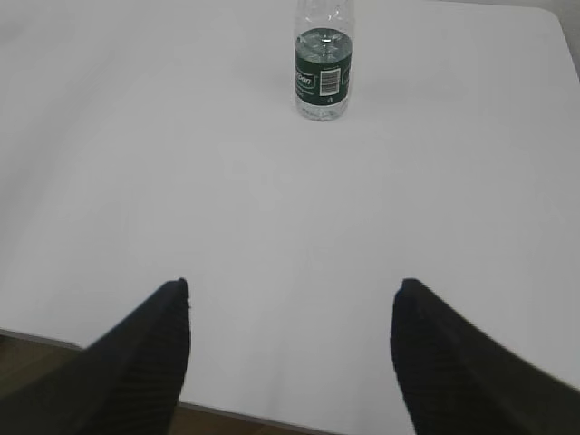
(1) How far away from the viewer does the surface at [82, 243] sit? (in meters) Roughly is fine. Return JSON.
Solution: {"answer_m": 0.41}
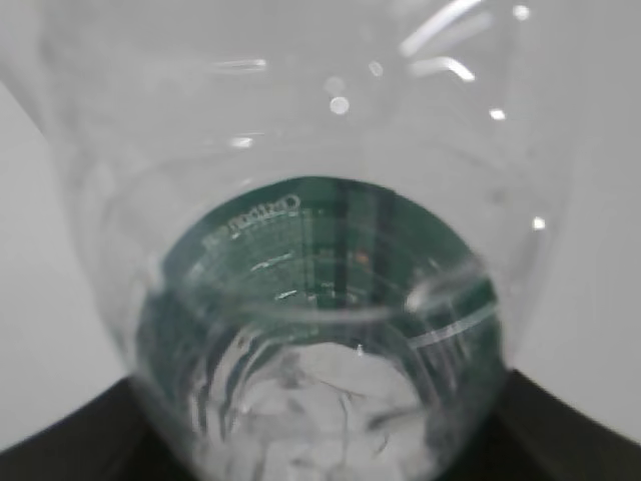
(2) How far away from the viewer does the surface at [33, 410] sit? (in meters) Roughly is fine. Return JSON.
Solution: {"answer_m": 0.30}
